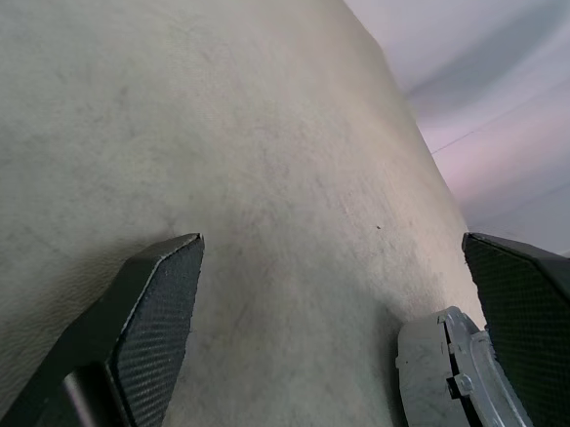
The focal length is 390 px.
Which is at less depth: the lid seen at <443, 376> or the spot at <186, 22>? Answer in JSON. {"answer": "lid seen at <443, 376>"}
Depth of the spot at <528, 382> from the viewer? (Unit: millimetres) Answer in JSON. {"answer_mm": 74}
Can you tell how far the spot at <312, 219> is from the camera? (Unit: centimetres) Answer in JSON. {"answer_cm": 19.0}
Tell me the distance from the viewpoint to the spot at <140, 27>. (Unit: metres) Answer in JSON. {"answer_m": 0.152}
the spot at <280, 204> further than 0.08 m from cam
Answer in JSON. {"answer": true}
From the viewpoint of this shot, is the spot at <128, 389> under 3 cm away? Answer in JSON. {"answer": false}
